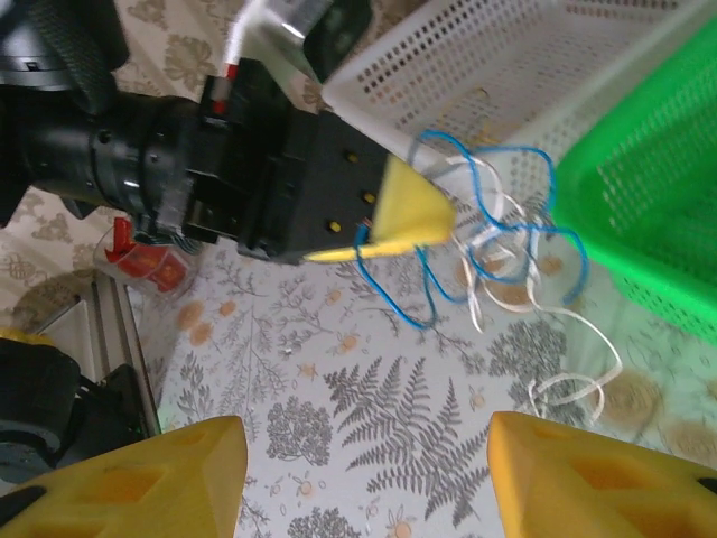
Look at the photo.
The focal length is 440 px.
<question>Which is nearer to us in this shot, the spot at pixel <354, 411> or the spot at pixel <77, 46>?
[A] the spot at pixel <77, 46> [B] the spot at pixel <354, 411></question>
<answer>A</answer>
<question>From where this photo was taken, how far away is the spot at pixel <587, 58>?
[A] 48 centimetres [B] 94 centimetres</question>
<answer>A</answer>
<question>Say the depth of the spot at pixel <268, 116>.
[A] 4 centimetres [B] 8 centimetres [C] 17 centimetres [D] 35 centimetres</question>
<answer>C</answer>
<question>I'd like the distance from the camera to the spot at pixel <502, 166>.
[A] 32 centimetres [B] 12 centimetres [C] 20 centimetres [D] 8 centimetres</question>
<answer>A</answer>
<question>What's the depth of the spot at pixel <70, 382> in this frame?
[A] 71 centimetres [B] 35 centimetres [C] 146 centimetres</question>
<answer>B</answer>
